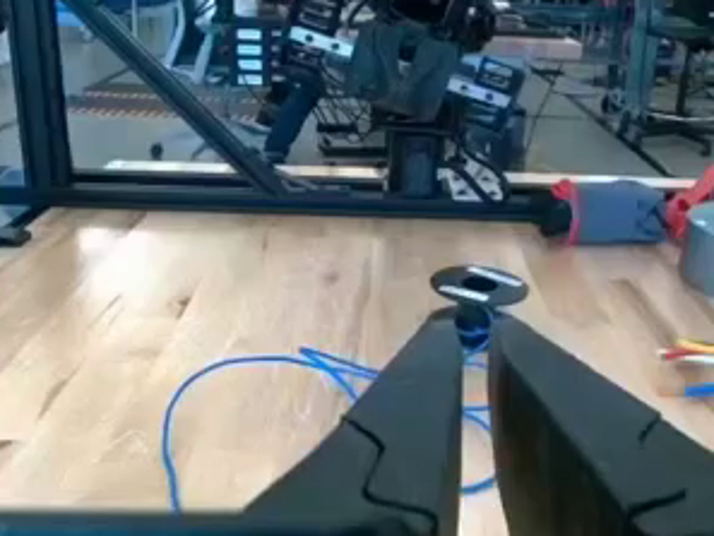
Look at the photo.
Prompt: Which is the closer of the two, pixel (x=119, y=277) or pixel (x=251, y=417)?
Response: Pixel (x=251, y=417).

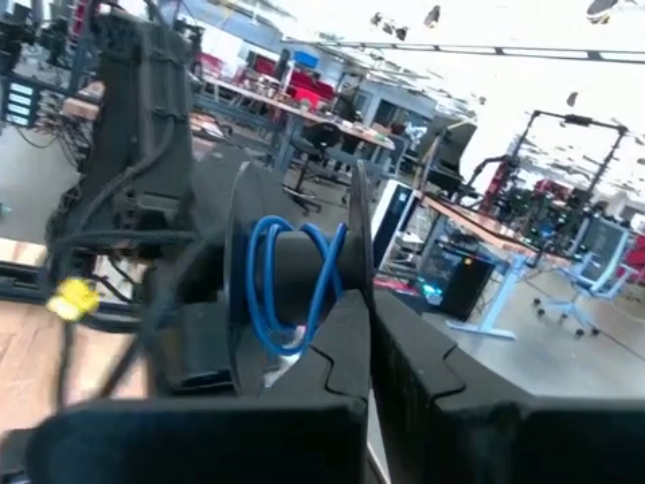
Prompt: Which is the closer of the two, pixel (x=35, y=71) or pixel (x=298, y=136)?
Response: Pixel (x=35, y=71).

